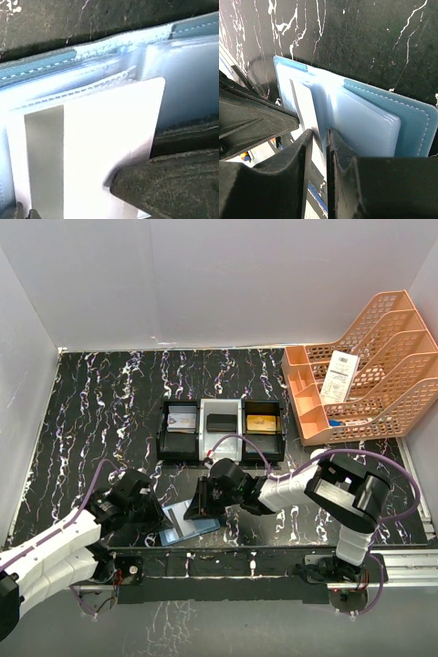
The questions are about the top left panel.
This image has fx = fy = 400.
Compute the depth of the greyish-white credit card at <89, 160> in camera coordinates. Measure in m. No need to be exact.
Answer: 0.15 metres.
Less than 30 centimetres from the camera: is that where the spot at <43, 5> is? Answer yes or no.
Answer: Yes.
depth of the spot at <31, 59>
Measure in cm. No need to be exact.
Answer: 12 centimetres.
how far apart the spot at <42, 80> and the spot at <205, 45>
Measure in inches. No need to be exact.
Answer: 3 inches.
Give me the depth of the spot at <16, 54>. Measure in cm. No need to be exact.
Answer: 12 centimetres.
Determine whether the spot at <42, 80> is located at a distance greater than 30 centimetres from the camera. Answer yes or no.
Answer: No.
